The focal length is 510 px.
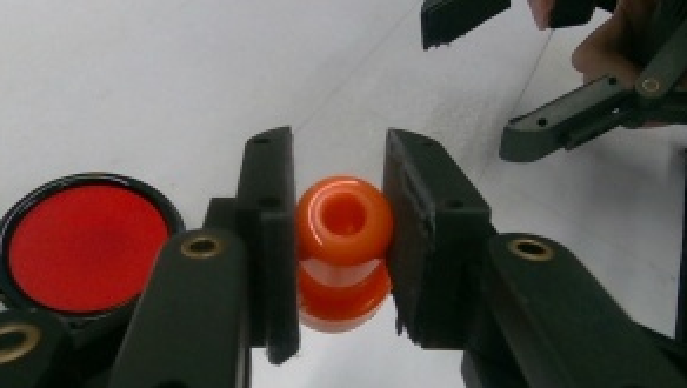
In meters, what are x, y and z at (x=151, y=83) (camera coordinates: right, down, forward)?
(-0.098, -0.056, 0.256)

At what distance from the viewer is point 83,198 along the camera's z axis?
190mm

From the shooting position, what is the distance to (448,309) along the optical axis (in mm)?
88

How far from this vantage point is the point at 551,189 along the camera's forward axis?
28.4 cm

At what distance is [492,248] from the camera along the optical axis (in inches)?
3.12

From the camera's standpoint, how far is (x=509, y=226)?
0.257 metres

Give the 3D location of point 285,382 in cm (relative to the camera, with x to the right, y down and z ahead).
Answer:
(-2.1, 6.7, 17.9)

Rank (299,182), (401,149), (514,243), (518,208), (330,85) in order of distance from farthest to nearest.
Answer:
(330,85) > (518,208) > (299,182) > (401,149) > (514,243)

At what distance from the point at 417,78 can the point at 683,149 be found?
0.577 ft

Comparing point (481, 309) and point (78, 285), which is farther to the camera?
point (78, 285)

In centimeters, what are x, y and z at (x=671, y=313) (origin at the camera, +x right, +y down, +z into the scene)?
(15.4, 5.7, 24.9)

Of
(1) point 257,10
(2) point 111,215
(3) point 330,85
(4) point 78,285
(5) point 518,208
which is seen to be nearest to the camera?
(4) point 78,285

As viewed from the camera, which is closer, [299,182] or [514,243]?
[514,243]

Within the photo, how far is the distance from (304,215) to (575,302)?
52 mm

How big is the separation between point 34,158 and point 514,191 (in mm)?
231

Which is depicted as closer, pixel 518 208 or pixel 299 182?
pixel 299 182

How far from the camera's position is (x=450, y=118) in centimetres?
30.0

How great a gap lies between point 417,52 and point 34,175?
0.766 ft

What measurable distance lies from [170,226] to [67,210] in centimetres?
3.9

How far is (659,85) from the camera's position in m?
0.178

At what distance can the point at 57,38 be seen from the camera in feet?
0.850

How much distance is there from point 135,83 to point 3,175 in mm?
79

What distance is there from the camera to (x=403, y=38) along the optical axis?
0.341 metres
